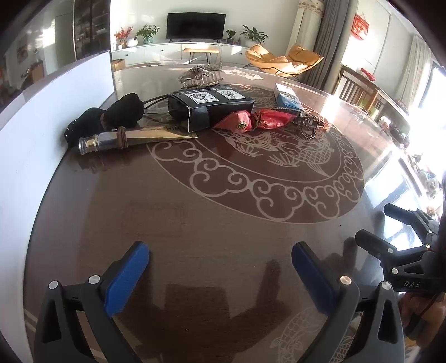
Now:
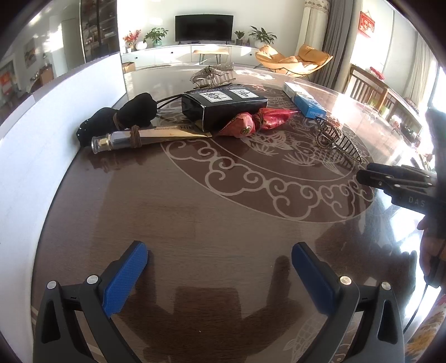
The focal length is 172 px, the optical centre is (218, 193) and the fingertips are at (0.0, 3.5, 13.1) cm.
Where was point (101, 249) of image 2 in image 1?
[90, 251]
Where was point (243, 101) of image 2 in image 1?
[229, 102]
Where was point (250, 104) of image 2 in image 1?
[236, 105]
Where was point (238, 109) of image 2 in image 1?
[224, 110]
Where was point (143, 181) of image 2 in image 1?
[130, 182]
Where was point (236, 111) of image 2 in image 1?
[222, 112]
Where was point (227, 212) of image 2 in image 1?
[211, 213]
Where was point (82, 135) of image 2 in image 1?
[70, 135]
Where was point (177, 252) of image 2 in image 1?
[164, 253]
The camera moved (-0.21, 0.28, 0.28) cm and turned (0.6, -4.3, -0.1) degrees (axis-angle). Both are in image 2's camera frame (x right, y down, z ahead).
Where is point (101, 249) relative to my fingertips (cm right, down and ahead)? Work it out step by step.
Match in image 1: (90, 251)
Lens distortion: too large to triangulate
Depth by eye: about 11.1 cm
Right of the camera: about -9.5 cm
Down from the camera: about 4.5 cm
Offset = (right, down, depth) - fingertips = (-9.5, 4.5, 11.1) - (0.0, 3.5, 13.1) = (-9.5, 1.0, -2.0) cm
Between the fingers? no
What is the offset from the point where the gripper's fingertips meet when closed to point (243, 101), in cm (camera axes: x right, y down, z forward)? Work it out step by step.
Match in image 1: (229, 102)
Lens distortion: too large to triangulate
Depth by eye: about 19.1 cm
Right of the camera: about 3.2 cm
Down from the camera: about -11.6 cm
Offset = (right, down, depth) - fingertips = (3.2, -11.6, 19.1) - (0.0, 3.5, 13.1) = (3.2, -15.1, 6.0) cm
Between the fingers? no
